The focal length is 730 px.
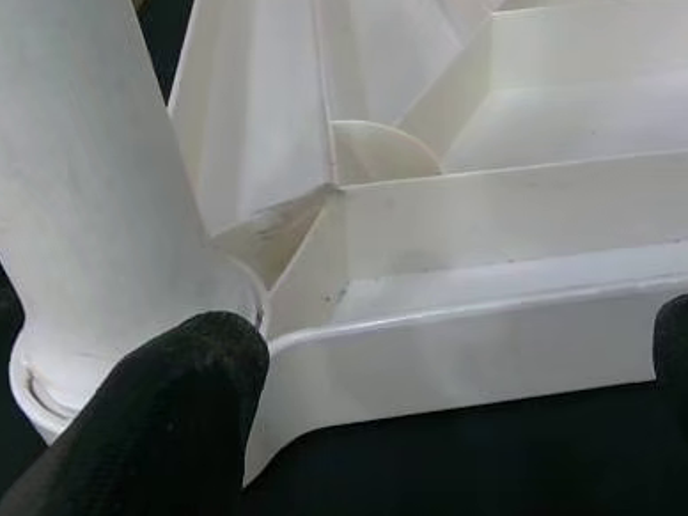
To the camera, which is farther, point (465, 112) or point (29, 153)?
point (465, 112)

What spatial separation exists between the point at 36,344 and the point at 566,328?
104 millimetres

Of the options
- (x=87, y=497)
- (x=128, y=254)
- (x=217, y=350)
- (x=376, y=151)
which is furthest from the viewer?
(x=376, y=151)

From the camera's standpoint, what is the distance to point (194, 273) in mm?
137

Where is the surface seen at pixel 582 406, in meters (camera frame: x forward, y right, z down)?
(0.160, 0.054, 0.034)

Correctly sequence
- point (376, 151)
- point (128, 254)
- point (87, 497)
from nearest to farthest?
point (87, 497)
point (128, 254)
point (376, 151)

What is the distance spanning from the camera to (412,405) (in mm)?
158

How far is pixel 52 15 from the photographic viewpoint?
9.9 centimetres

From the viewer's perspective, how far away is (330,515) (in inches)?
5.82

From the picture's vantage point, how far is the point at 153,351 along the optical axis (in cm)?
8.5

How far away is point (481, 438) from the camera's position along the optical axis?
0.16 meters

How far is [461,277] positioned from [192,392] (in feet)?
0.38

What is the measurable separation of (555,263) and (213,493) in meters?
0.12

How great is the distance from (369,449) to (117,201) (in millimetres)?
78

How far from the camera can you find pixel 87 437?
69 millimetres

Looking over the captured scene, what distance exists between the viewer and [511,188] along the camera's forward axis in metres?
0.17

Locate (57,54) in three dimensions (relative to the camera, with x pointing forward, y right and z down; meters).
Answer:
(0.101, -0.039, -0.028)

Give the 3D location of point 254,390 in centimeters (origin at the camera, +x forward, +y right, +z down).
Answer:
(9.7, -1.2, 1.8)

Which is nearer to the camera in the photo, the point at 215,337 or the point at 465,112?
the point at 215,337

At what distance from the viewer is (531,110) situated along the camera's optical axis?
0.26 m

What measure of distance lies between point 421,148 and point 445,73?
2.22 inches

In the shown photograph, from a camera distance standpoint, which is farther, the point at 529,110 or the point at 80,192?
the point at 529,110
